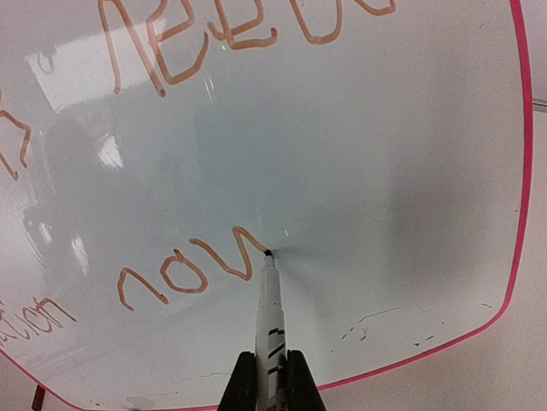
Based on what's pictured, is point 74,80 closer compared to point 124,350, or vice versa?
point 74,80

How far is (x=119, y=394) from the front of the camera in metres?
0.215

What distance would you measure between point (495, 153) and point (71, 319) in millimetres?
263

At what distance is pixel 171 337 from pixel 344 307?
0.348 feet

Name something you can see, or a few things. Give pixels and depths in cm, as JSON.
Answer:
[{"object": "white marker pen", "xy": [270, 313], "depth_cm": 10.5}, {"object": "board", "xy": [352, 168], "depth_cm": 12.6}]

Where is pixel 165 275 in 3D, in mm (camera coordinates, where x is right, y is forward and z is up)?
(-54, 148, -35)

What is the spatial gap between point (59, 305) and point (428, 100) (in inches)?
9.12

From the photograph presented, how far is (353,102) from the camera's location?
112 mm

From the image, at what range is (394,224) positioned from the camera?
0.141m

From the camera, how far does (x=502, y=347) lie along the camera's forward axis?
0.187m

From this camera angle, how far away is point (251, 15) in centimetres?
9.5

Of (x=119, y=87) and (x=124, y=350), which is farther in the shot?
(x=124, y=350)

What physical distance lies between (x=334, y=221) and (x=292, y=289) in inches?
1.75

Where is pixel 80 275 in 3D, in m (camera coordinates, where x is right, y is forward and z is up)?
(-0.107, 0.147, -0.039)

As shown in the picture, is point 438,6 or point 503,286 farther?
point 503,286

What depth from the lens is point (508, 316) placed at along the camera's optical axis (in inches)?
7.80

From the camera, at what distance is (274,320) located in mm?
101

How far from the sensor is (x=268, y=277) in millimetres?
128
